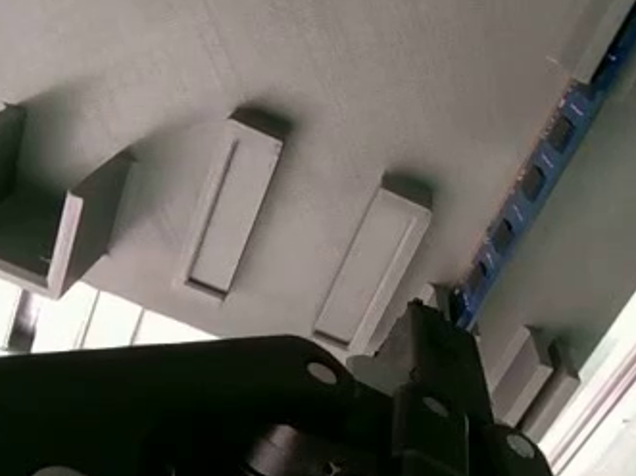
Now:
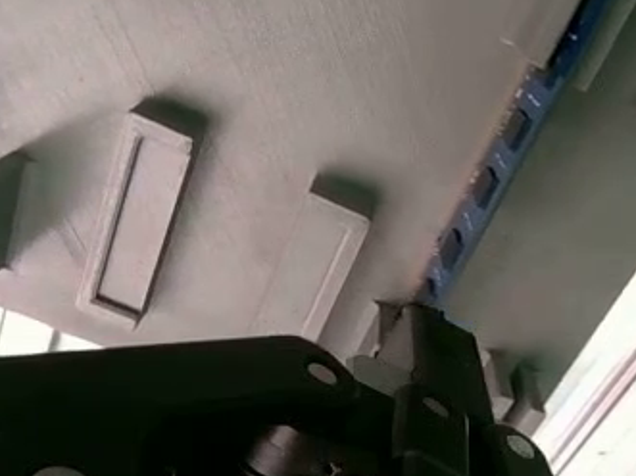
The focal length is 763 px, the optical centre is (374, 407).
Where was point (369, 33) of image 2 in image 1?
[435, 52]
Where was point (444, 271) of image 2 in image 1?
[497, 256]
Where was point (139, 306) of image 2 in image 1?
[225, 287]
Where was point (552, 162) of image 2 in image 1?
[588, 162]
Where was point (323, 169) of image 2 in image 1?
[391, 168]
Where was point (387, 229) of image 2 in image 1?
[444, 220]
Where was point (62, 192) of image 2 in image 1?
[160, 188]
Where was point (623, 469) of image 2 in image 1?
out of view
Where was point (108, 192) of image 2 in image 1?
[206, 188]
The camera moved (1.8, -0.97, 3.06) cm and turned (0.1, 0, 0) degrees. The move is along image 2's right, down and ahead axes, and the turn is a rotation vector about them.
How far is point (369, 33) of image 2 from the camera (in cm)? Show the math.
Match in image 1: (435, 52)
Lens distortion: small
Without the rotation = (435, 52) rotated by (-0.1, 0, 0) degrees = (435, 54)
Shift in x = 435 - 369 = 66 px
Pixels from centre = 435 - 374 = 61 px
Depth = (focal length * move right - pixels from centre * move ahead) / shift = (763 * 1.8 - 61 * 3.06) / 66 = (1373.4 - 186.66) / 66 = 1186.74 / 66 = 18.0 cm
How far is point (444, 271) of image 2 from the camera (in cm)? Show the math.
Match in image 1: (497, 256)
Lens distortion: small
Without the rotation = (497, 256) rotated by (-0.1, 0, 0) degrees = (497, 257)
Shift in x = 497 - 444 = 53 px
Pixels from centre = 497 - 374 = 123 px
Depth = (focal length * move right - pixels from centre * move ahead) / shift = (763 * 1.8 - 123 * 3.06) / 53 = (1373.4 - 376.38) / 53 = 997.02 / 53 = 18.8 cm
